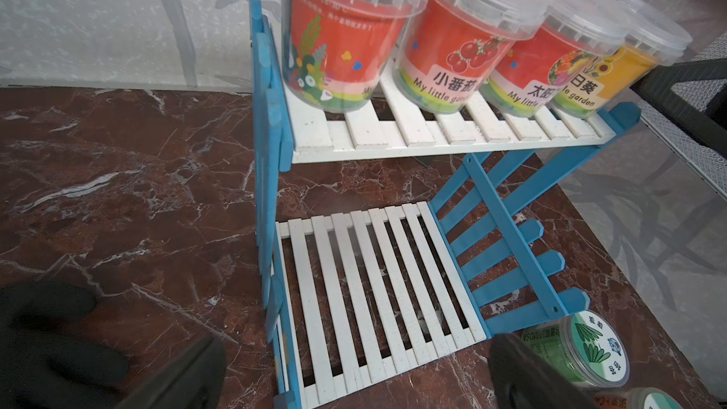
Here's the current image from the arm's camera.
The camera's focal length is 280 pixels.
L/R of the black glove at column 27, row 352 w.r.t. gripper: left
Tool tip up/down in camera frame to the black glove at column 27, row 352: down
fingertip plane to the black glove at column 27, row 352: 99 mm
